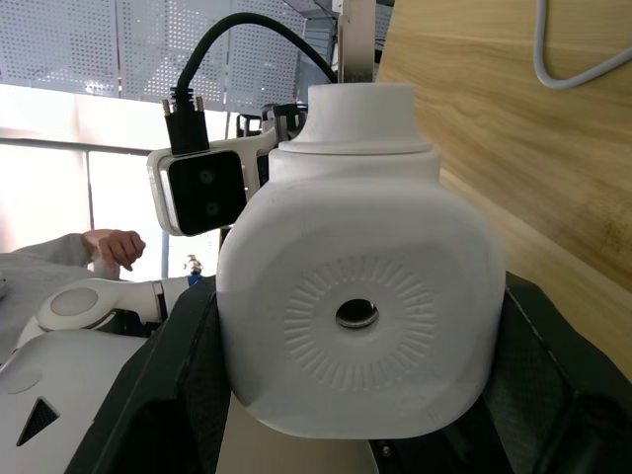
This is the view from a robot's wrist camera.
the point at x=472, y=134 depth (from camera): 420 mm
sensor-to-point at x=388, y=208 distance: 69 mm
camera-to-point at x=222, y=260 distance: 74 mm
farther object (the point at x=368, y=80 | the point at x=551, y=128): the point at x=551, y=128
the point at x=487, y=358 distance from viewpoint: 78 mm
spatial distance the point at x=388, y=208 to the point at x=222, y=260: 33 mm
